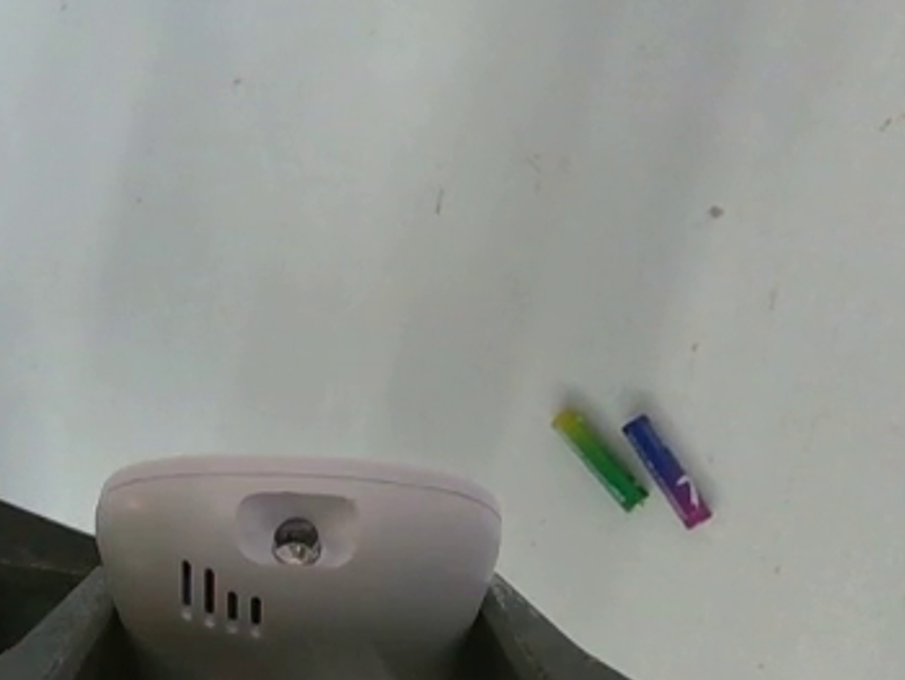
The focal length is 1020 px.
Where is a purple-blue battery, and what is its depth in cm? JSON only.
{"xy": [655, 458], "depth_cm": 35.4}
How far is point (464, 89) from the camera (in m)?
0.40
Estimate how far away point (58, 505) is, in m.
0.50
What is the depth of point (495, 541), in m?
0.12
